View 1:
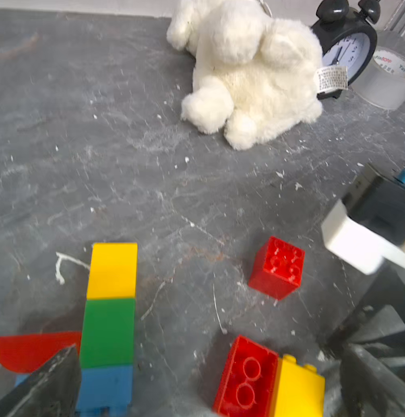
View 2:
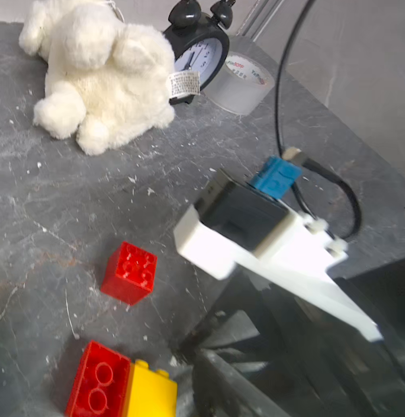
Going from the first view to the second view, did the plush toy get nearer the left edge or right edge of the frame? left edge
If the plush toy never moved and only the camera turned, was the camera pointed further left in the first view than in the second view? yes
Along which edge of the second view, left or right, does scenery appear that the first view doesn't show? right
